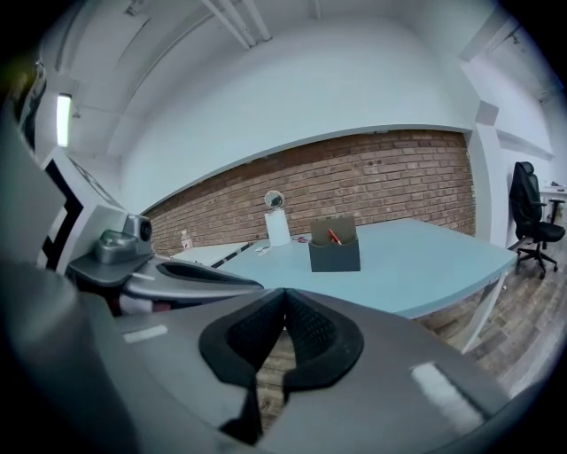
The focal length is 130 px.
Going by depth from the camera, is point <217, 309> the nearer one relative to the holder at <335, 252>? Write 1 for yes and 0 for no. 1
